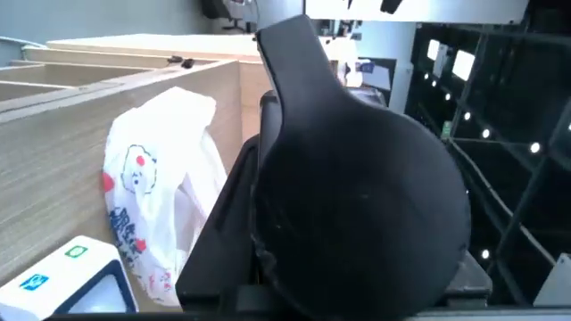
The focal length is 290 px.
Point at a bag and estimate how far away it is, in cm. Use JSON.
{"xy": [163, 168], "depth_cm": 36.6}
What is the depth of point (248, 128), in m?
0.84
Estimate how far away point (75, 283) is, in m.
0.28
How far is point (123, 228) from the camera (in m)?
0.38
